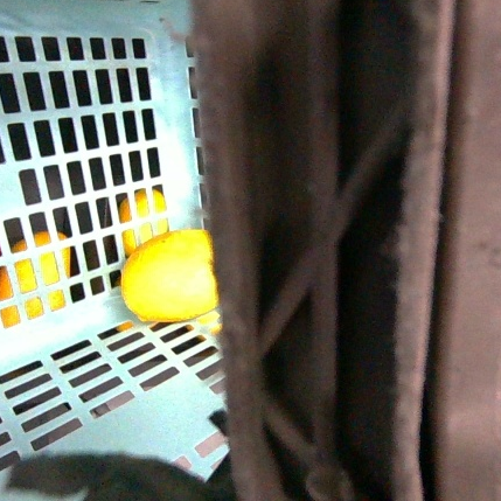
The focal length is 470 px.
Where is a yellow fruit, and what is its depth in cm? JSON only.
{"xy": [169, 285], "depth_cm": 30.7}
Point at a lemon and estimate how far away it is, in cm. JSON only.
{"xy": [25, 266], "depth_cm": 29.2}
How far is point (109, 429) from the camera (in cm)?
25.2
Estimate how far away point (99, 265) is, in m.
0.32
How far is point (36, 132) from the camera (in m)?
0.28
